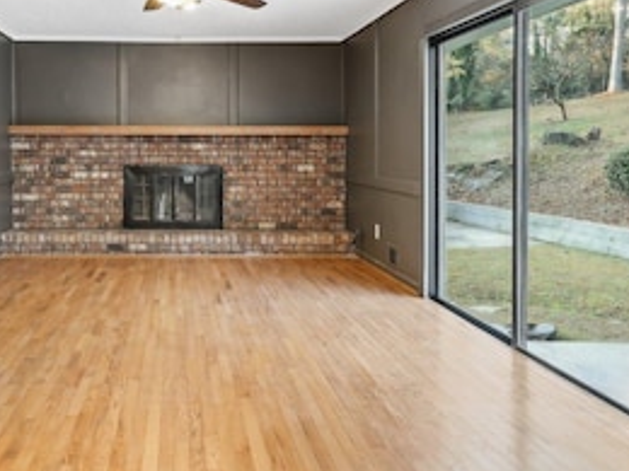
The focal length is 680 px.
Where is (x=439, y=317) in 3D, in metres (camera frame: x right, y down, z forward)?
(0.79, 0.54, 4.90)

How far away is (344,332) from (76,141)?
430 cm

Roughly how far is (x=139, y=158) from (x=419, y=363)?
15.2 feet

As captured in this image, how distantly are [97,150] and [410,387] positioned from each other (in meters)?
5.06

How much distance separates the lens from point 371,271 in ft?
22.0

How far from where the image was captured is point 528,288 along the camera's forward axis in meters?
4.18

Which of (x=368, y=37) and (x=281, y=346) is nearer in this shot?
(x=281, y=346)

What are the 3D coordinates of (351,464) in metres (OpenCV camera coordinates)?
(0.11, 0.80, 2.54)

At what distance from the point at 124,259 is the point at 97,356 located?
3.41 m

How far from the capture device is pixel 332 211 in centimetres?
788

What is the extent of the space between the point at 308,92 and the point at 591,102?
448 centimetres

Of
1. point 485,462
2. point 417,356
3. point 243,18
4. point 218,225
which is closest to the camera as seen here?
point 485,462

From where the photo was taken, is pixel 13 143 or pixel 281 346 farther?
pixel 13 143

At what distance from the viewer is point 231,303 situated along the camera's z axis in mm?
5050

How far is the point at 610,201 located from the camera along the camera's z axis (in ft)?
11.5

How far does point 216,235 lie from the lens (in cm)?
737

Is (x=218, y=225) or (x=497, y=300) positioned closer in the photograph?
(x=497, y=300)

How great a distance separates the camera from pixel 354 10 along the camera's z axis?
6302 mm

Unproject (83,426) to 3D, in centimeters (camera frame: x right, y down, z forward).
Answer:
(-94, 77, 267)

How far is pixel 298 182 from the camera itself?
7767 millimetres

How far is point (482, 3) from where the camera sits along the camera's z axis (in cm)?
440

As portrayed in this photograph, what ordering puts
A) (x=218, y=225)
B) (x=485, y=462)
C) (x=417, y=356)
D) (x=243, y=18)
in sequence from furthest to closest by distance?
(x=218, y=225) > (x=243, y=18) > (x=417, y=356) > (x=485, y=462)

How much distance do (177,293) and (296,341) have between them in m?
1.56
